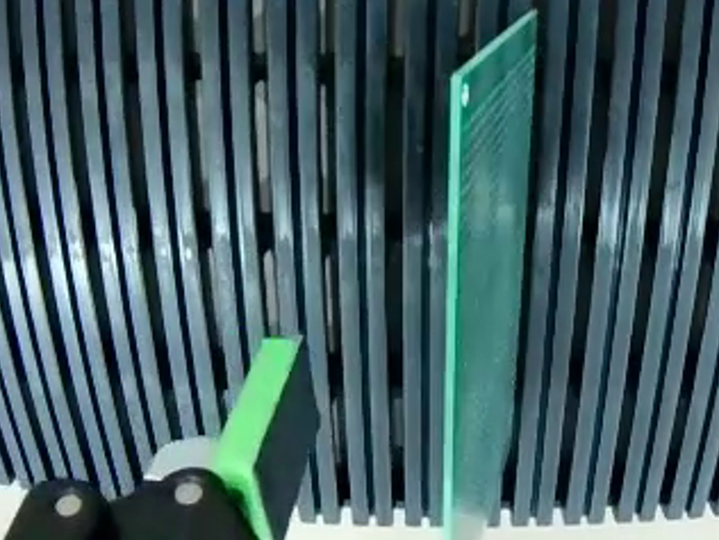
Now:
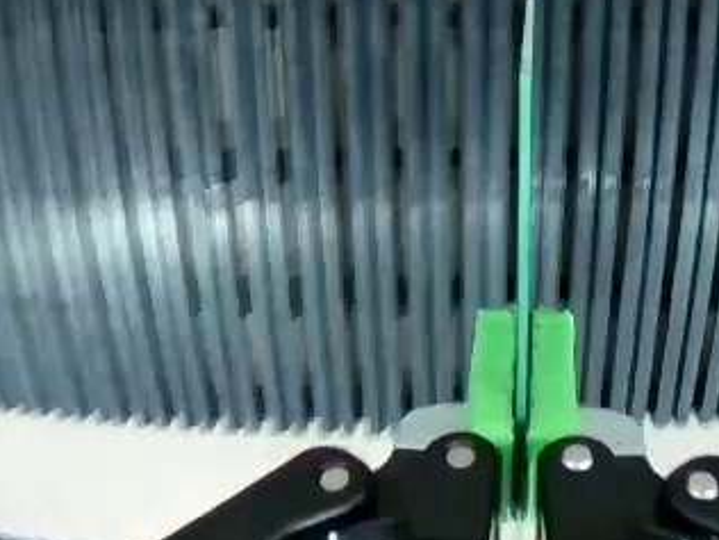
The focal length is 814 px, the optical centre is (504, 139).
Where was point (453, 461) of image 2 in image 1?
on the gripper
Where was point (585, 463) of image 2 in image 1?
on the gripper
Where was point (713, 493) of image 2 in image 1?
on the gripper
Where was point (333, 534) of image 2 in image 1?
on the gripper
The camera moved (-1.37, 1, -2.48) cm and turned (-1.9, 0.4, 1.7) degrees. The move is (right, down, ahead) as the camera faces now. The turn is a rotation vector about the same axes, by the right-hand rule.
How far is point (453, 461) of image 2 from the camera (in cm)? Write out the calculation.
Same point in image 1: it moves with the camera, so can't triangulate
Estimated depth ≈ 10.2 cm
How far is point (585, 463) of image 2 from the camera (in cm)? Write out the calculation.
Same point in image 1: it moves with the camera, so can't triangulate
Estimated depth ≈ 10.2 cm
